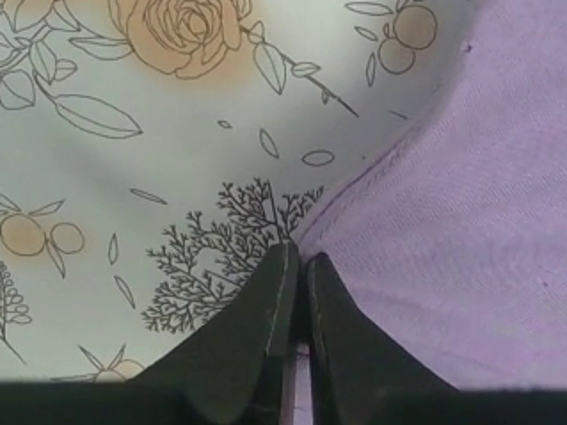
Could you estimate how far point (143,6) is from the camera?
A: 33.2 centimeters
B: 15.2 centimeters
=> B
For this image, determine the depth of point (338,386).
A: 3.9 centimeters
B: 2.0 centimeters
C: 7.8 centimeters
=> C
Tell me how far into the scene point (336,153) sits, measured from the camera.
A: 8.4 centimeters
B: 16.4 centimeters
=> B
depth of point (290,200)
A: 16.9 centimeters
B: 10.3 centimeters
C: 6.3 centimeters
=> A
Any idea how far point (217,164) is from point (290,200)?
A: 4.1 centimeters
B: 1.9 centimeters
=> B
Please report the distance between the lens and point (431,251).
A: 27.9 centimeters
B: 47.1 centimeters
C: 16.5 centimeters
D: 79.7 centimeters
=> C
